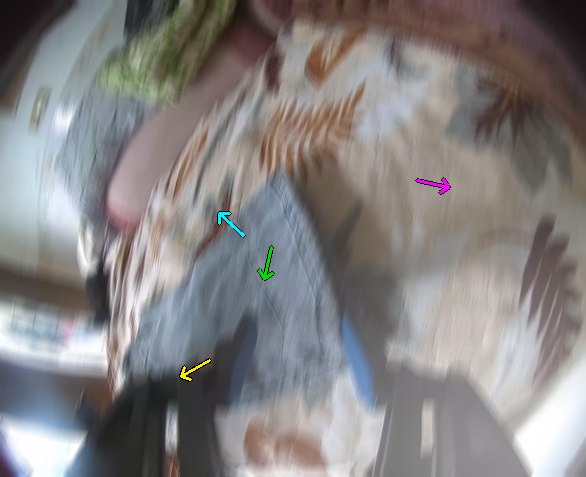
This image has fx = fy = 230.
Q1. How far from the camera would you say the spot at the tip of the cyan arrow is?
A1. 0.29m

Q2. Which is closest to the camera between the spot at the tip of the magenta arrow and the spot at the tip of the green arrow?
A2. the spot at the tip of the magenta arrow

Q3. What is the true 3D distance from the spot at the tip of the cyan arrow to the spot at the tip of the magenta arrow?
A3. 0.27m

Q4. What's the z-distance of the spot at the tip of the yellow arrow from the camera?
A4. 0.07m

